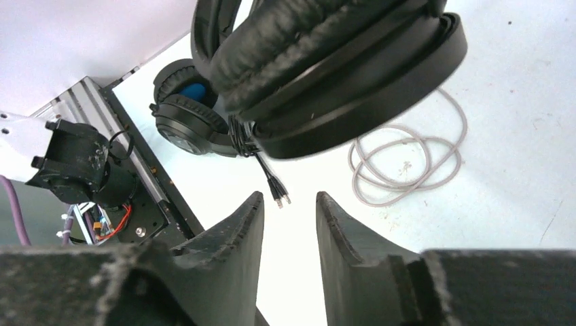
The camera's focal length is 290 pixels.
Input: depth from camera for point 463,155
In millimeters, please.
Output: The depth is 385mm.
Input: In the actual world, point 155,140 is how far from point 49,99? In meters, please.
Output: The distance is about 0.291m.
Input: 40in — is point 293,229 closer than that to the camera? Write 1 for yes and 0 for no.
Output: 1
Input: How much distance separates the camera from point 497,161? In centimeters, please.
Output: Roughly 37.3cm from the viewpoint.
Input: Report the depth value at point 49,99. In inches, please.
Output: Point 49,99 sits about 23.2in away.
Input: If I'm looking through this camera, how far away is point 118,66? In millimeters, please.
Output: Approximately 632mm.
